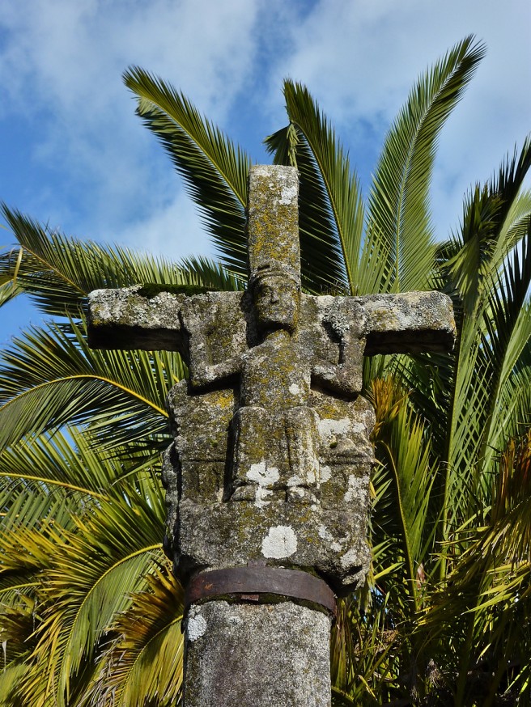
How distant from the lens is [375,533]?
27.2ft

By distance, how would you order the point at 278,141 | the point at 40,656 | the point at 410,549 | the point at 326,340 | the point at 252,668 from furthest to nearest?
the point at 278,141
the point at 410,549
the point at 40,656
the point at 326,340
the point at 252,668

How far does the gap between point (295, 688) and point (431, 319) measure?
1.96 meters

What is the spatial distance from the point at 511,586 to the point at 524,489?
63cm

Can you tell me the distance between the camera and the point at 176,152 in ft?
33.4

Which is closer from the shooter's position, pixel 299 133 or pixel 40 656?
pixel 40 656

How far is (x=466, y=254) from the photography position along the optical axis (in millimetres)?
7219

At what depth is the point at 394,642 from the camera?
721 centimetres

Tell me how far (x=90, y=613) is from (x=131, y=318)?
2783 mm

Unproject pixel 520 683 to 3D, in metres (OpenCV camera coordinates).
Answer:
(1.89, 2.45, 7.17)

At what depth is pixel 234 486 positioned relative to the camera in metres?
4.07

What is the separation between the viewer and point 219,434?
169 inches

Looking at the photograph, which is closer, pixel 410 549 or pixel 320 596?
pixel 320 596

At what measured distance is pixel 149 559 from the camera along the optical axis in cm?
736

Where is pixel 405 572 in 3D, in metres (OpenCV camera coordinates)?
(1.17, 1.83, 8.06)

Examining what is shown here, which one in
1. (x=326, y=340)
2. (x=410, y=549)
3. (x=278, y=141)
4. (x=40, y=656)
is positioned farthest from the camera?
(x=278, y=141)

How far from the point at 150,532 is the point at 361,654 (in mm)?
1831

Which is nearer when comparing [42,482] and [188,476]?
[188,476]

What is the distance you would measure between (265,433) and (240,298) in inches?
35.1

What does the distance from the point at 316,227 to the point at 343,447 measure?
18.7 feet

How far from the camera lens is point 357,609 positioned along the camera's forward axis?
7668 millimetres

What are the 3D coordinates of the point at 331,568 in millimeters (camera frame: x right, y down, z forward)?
(268, 873, 3924)

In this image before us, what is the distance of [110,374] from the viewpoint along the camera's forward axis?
355 inches
